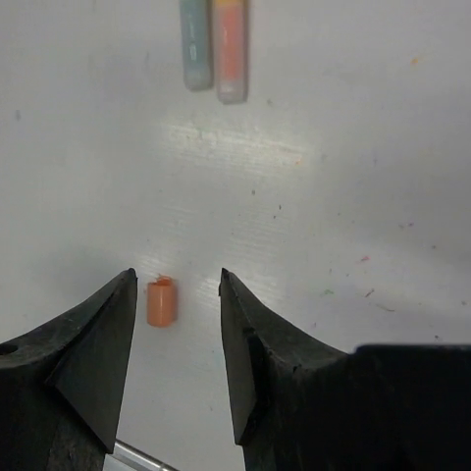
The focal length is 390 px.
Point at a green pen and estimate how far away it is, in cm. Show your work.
Pixel: (196, 44)
Endpoints: (182, 45), (210, 44)
Apparent size = √((210 − 182)² + (45 − 44)²) = 28 px
Actual size ≈ 2.5 cm
Distance = focal length × actual size ÷ apparent size = 390 × 2.5 ÷ 28 = 34.8 cm
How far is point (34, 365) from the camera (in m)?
0.06
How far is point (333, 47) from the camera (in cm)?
30.2
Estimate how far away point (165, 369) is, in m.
0.38
